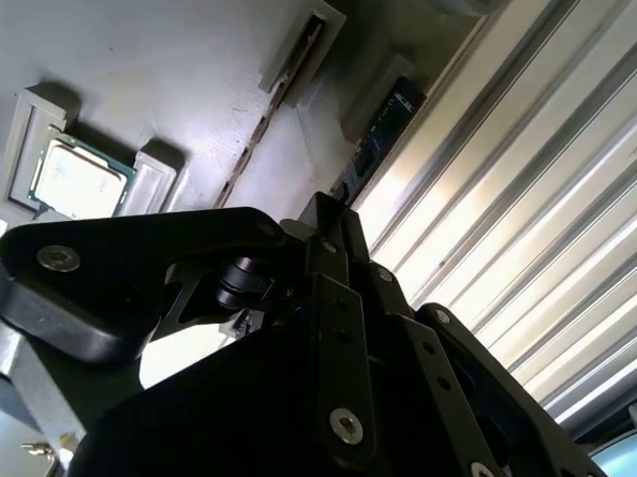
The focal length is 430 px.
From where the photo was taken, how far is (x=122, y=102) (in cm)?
17.2

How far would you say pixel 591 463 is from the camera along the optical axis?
84mm

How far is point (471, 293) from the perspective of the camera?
228 mm

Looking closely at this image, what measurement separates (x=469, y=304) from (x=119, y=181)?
0.184m

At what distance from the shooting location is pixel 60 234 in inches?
3.04

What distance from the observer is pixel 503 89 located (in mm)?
177

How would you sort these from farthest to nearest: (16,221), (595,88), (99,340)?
1. (16,221)
2. (595,88)
3. (99,340)

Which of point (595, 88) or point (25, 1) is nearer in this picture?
point (25, 1)

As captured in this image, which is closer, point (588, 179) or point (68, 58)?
point (68, 58)

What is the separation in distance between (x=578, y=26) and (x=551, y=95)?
2.6cm

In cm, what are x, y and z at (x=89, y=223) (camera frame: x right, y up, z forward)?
(-4.6, 0.3, 8.3)

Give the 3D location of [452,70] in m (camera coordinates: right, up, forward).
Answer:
(0.055, 0.069, 0.173)

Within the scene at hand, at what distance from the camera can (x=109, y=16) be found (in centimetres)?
15.7

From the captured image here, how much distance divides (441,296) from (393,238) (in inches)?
1.80

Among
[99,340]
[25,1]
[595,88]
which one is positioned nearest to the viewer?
[99,340]

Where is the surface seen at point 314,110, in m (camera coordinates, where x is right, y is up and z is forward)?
(-0.002, 0.053, 0.175)

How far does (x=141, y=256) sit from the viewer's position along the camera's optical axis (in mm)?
83

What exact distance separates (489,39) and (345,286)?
126mm

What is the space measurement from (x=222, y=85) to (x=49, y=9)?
2.68 inches

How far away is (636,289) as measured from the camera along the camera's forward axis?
0.226m

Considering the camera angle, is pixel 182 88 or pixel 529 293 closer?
pixel 182 88

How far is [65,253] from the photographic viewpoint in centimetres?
7.4

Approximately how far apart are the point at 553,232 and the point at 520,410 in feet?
0.474
